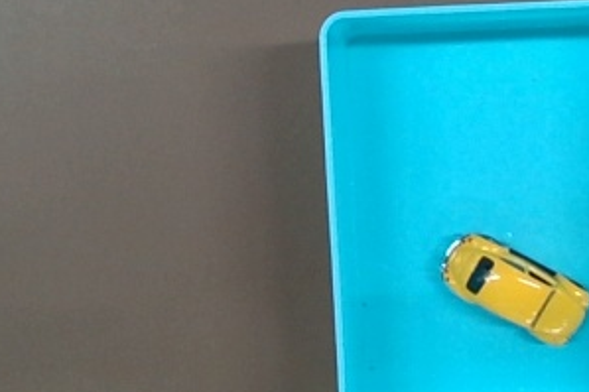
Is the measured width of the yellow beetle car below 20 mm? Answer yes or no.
No.

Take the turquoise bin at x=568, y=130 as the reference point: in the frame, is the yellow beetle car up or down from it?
down

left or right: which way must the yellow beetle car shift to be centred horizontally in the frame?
left

